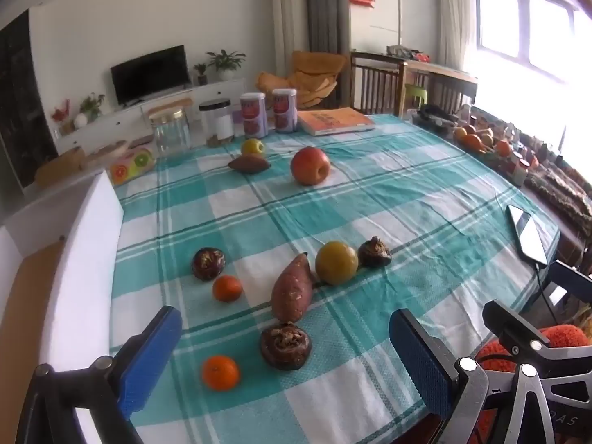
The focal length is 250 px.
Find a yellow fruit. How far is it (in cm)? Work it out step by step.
Location: (335, 264)
Edges: (324, 281), (347, 245)
Size in pixels = √((347 - 324)² + (281 - 245)²) = 43 px
Physical size ≈ 4.7 cm
Distance = focal length · physical size / size in pixels = 250 · 4.7 / 43 = 27.3 cm
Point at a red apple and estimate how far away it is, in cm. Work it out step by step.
Location: (310, 164)
Edges: (292, 174), (327, 157)
Size in pixels = √((327 - 292)² + (174 - 157)²) = 39 px
Physical size ≈ 6.7 cm
Distance = focal length · physical size / size in pixels = 250 · 6.7 / 39 = 42.9 cm
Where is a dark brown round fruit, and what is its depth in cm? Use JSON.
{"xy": [285, 345], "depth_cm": 20.7}
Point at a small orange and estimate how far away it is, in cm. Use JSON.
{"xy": [220, 373], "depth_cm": 19.2}
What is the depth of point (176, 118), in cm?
51.0
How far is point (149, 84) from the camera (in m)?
2.097
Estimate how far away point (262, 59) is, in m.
2.416
